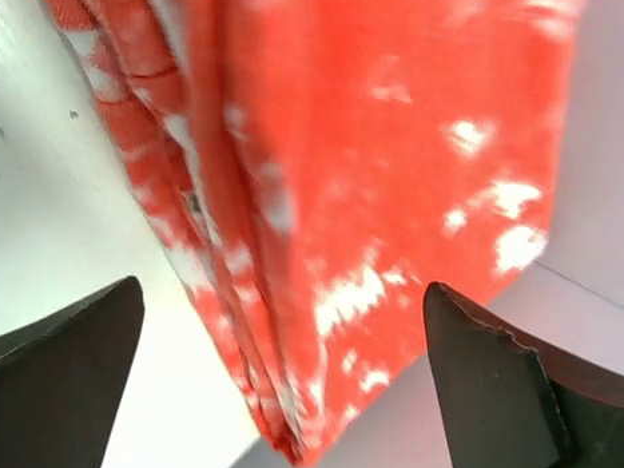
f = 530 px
[request] Distance from camera to pixel (246, 47): does it exceed 20 centimeters? (yes/no)
[reply] No.
[request] Which one is more in the foreground, pixel (469, 325) or pixel (221, 369)?
[reply] pixel (469, 325)
[request] Tell which is farther away: pixel (238, 177) or pixel (50, 435).
[reply] pixel (238, 177)
[request] I need the actual distance from pixel (469, 325) to pixel (50, 435), not the on-screen one. (Unit: cm) A rough figure will do. Digits only.
[reply] 9
[request] What margin of depth does pixel (446, 24) have over pixel (193, 75) in cm? A rough figure will do. Digits only.
[reply] 6
[request] Estimate the true distance between pixel (221, 369) and pixel (238, 177). (Unit: cm) A rough figure will do. Digits only.
[reply] 14
